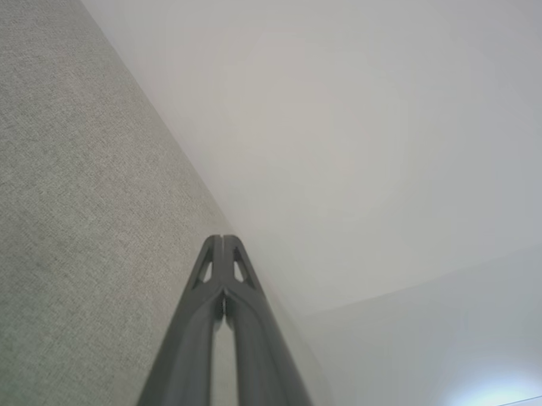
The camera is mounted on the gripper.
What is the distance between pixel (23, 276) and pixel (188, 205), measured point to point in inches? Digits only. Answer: 8.2
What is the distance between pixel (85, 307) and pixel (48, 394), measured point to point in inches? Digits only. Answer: 1.9
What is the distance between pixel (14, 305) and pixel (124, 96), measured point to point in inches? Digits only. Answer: 10.0
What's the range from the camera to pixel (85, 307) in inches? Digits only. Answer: 6.4
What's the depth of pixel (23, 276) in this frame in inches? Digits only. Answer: 5.3
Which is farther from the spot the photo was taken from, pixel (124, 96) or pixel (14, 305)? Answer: pixel (124, 96)
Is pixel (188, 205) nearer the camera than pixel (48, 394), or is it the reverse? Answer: pixel (48, 394)
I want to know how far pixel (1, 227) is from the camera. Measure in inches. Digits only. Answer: 5.2
